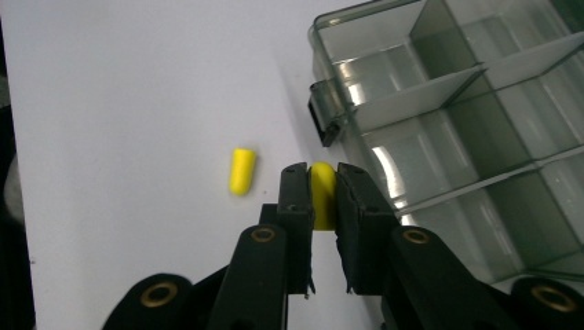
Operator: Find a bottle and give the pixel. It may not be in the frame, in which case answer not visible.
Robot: not visible
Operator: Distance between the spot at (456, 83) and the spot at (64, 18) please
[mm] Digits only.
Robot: 247
